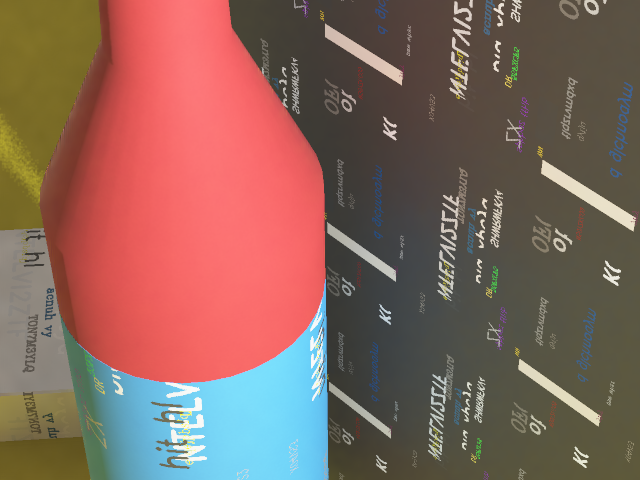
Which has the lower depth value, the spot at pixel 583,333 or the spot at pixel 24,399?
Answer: the spot at pixel 583,333
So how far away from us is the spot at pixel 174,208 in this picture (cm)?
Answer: 40.8 cm
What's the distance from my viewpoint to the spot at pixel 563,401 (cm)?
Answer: 45.8 cm
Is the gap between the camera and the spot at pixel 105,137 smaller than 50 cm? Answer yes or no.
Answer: yes
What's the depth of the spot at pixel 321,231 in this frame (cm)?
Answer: 44.4 cm
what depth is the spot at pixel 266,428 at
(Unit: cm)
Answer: 46.7 cm
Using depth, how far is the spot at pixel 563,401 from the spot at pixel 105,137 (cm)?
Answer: 14.8 cm
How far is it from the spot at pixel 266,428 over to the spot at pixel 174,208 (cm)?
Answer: 8.7 cm
